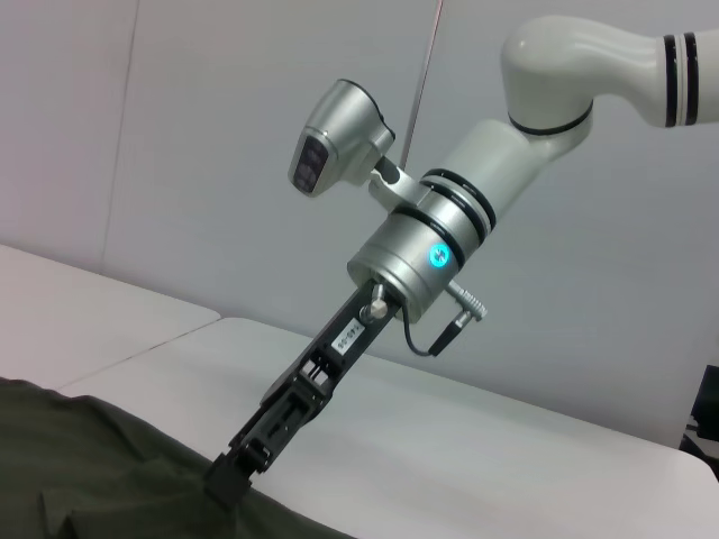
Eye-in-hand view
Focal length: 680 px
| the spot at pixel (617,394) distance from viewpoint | 31 inches |
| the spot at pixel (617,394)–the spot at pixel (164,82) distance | 26 inches |
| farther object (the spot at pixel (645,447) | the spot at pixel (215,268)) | the spot at pixel (215,268) |
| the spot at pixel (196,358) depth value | 28 inches |
